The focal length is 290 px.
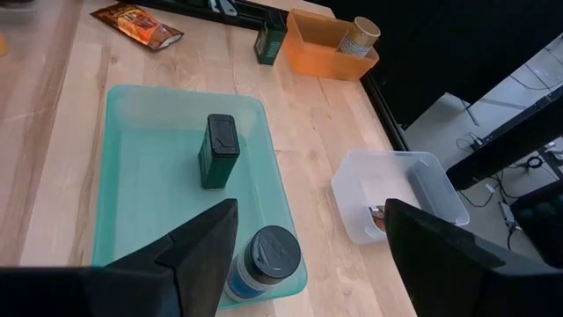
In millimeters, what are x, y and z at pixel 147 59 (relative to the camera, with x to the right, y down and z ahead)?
(-216, -159, 449)

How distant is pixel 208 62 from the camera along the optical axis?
497mm

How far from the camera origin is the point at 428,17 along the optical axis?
1.346 meters

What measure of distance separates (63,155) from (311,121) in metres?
0.362

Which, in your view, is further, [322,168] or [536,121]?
[536,121]

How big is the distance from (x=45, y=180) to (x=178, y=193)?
13.5 cm

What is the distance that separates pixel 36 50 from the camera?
383 mm

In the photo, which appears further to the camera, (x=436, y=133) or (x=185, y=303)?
(x=436, y=133)

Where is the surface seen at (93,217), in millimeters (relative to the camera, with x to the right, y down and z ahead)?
(-201, 61, 299)

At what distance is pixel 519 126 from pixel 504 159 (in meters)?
0.166

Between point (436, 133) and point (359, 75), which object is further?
point (436, 133)

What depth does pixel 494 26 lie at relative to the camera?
4.712 ft

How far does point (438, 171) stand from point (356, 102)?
0.215 metres

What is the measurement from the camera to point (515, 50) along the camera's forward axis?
225.9 cm

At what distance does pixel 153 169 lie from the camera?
0.353 metres

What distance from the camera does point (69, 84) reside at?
1.225ft

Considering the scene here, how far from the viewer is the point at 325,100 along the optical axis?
1.832ft
